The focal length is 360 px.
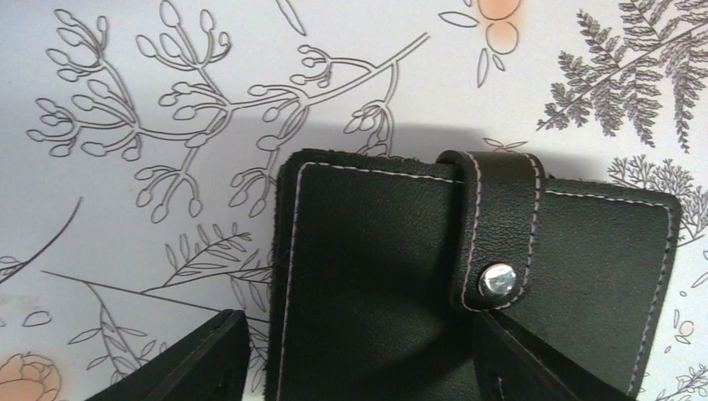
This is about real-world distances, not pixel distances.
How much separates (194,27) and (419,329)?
0.09 metres

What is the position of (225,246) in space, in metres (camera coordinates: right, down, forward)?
(-0.035, 0.013, 0.098)

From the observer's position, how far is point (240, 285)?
10.1 centimetres

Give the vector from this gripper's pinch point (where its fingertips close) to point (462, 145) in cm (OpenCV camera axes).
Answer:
(2.9, -5.0, 0.7)

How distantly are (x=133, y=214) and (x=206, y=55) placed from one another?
4.5 centimetres

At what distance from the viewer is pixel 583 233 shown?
3.49 inches

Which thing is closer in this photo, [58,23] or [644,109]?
[58,23]

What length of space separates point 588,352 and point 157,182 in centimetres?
12.1

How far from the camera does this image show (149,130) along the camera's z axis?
0.09 meters

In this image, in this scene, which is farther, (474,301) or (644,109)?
(644,109)

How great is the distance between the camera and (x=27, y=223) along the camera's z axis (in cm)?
9.0

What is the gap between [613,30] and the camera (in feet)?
0.34

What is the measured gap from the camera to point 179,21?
8.7 cm

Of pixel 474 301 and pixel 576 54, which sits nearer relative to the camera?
pixel 474 301

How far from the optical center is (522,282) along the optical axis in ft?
0.27

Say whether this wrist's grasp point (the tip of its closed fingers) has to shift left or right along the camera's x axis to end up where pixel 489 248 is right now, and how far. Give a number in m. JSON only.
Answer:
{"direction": "right", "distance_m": 0.028}

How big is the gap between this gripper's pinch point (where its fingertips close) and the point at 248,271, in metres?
0.04

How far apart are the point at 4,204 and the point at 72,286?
2.5 cm

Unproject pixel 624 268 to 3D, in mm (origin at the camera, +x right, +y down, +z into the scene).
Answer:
(69, 18, 92)

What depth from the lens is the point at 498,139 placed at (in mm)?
104

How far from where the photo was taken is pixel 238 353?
0.07 m

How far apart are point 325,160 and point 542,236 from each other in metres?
0.06

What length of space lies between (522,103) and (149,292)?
0.382ft

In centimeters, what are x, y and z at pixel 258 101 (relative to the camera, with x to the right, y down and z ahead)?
(-2.5, -2.5, 9.3)
